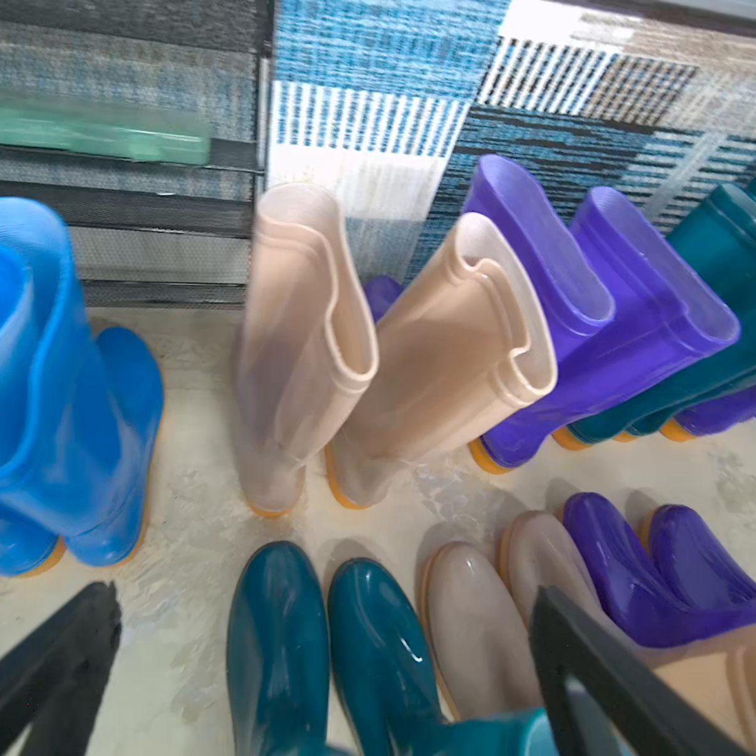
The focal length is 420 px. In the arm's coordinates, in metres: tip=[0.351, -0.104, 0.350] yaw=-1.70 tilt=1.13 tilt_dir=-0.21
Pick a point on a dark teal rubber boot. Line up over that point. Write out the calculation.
Dark teal rubber boot: at (277, 652)
Going straight down, the gripper lands at: (265, 680)
Gap right in the image ~ 0.008 m
Gap up in the image ~ 0.017 m
Image right, in the arm's axes = (cos(yaw), sin(yaw)) = (cos(-1.70), sin(-1.70)) = (-0.129, -0.992)
Image up, in the arm's axes = (-sin(yaw), cos(yaw)) = (0.992, -0.129)
Move = gap right * image right + gap up * image up = 0.008 * (-0.129, -0.992) + 0.017 * (0.992, -0.129) = (0.016, -0.010) m
Goal = tip + move = (0.351, -0.104) + (0.016, -0.010) = (0.367, -0.114) m
Distance to move = sqrt(0.016**2 + (-0.010)**2) = 0.019 m
Lined up before the move (within 0.02 m)? 0.019 < 0.02, so yes
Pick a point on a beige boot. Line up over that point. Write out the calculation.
Beige boot: at (293, 310)
Going straight down, the gripper lands at: (265, 680)
Gap right in the image ~ -0.005 m (as if seen from straight overhead; perspective puts the point's pixel right of the landing spot)
Gap up in the image ~ 0.192 m
Image right, in the arm's axes = (cos(yaw), sin(yaw)) = (cos(-1.70), sin(-1.70)) = (-0.129, -0.992)
Image up, in the arm's axes = (-sin(yaw), cos(yaw)) = (0.992, -0.129)
Move = gap right * image right + gap up * image up = -0.005 * (-0.129, -0.992) + 0.192 * (0.992, -0.129) = (0.191, -0.020) m
Goal = tip + move = (0.351, -0.104) + (0.191, -0.020) = (0.542, -0.124) m
Distance to move = sqrt(0.191**2 + (-0.020)**2) = 0.192 m
Lined up before the move (within 0.02 m)? 0.192 >= 0.02, so no
